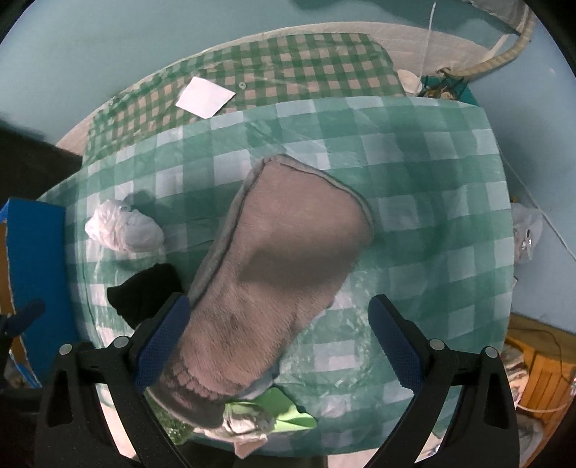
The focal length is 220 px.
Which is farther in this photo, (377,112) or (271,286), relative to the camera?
(377,112)

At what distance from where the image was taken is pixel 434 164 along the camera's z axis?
0.176m

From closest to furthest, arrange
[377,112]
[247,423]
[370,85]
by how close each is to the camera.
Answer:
[247,423]
[377,112]
[370,85]

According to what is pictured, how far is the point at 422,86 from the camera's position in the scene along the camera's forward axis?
615 mm

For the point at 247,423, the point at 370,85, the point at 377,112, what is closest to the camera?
the point at 247,423

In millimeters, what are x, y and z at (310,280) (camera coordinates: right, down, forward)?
(16, 32, 151)

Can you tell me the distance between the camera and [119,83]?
0.510 metres

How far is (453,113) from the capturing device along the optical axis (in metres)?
0.171

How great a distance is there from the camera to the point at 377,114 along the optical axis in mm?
184

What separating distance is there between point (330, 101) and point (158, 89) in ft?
2.428

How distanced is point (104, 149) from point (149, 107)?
9.66 inches

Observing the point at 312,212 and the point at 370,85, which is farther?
the point at 370,85

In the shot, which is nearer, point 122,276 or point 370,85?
point 122,276

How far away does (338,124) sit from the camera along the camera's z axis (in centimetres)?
18.8

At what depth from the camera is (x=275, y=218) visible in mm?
168

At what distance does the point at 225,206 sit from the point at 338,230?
0.331 feet

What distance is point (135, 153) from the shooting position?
0.686 ft

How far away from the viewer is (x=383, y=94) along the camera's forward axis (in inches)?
19.90

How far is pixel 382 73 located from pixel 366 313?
26.11 inches

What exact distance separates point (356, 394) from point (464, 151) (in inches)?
10.65

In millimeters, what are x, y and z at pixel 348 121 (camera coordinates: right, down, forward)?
(58, -106, 187)

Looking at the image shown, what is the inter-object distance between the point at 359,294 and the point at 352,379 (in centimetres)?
8.6

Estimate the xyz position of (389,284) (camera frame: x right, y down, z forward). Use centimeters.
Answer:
(8.8, 4.3, 17.7)
